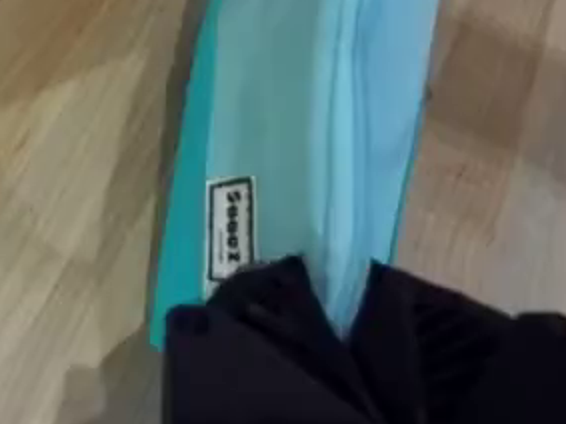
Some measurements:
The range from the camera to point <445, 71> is 14 inches.
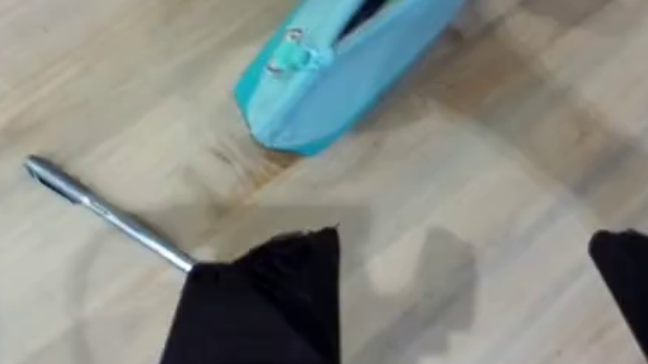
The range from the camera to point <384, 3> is 13 inches.
